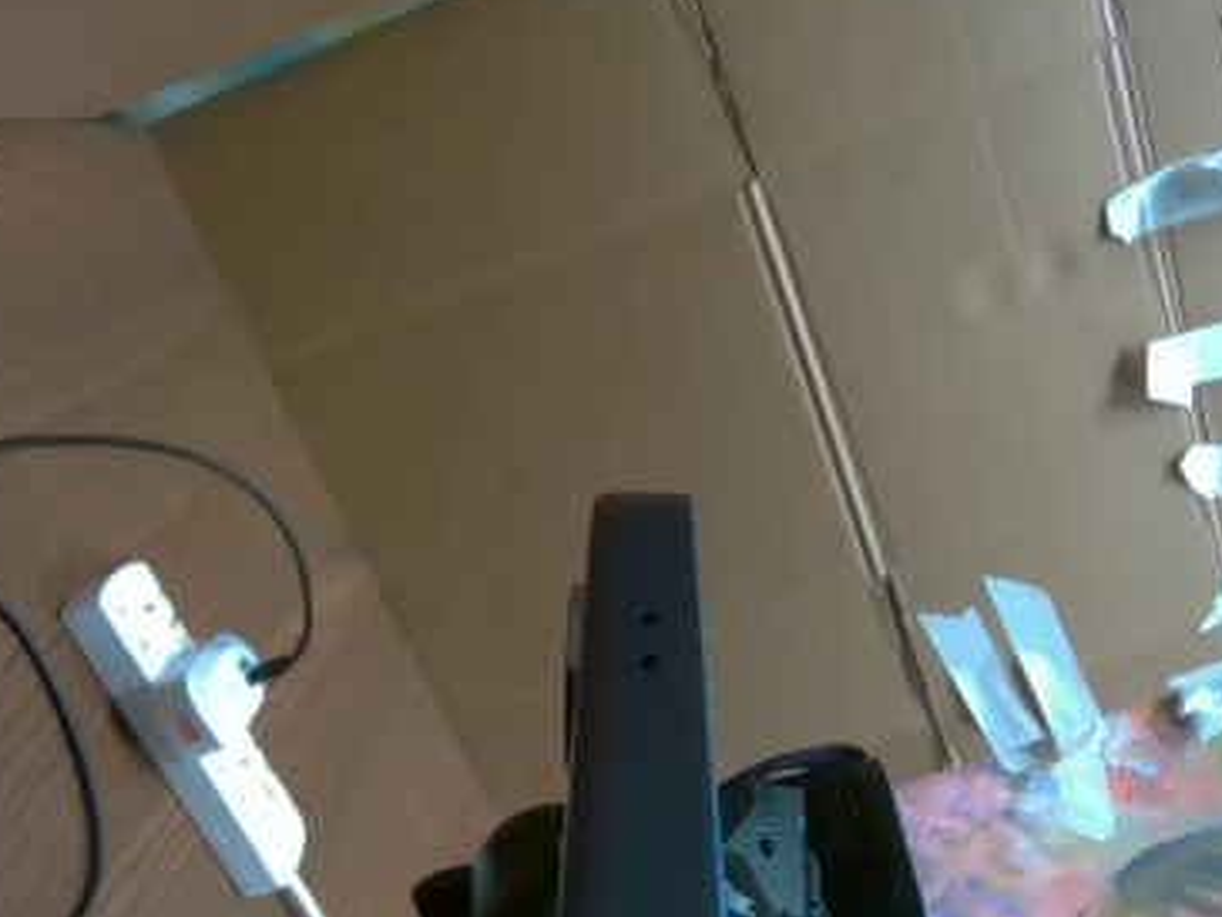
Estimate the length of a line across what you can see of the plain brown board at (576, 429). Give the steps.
True size ≈ 41.8 cm
Endpoints: (351, 525), (783, 341)
Size in the image = √((783 − 351)² + (525 − 341)²) = 470 px
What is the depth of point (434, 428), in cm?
95.7
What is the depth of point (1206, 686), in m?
1.052
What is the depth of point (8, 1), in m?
0.477
